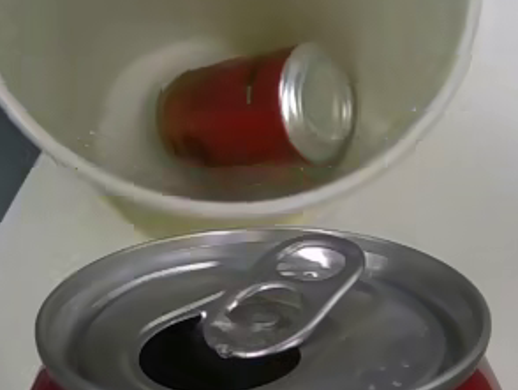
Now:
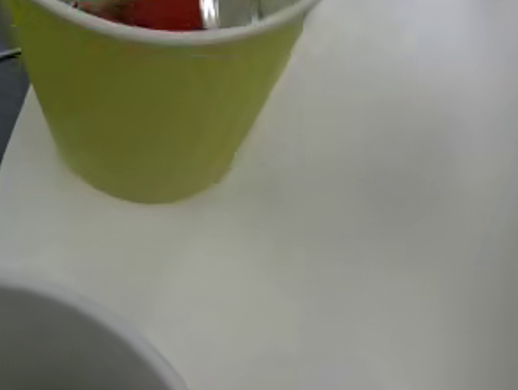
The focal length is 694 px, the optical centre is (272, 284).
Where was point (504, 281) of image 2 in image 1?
out of view
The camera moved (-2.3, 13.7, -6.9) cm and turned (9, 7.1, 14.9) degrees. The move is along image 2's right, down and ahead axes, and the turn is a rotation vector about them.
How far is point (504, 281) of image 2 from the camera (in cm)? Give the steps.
Match in image 1: out of view, so can't triangulate
Depth ≈ 58.5 cm
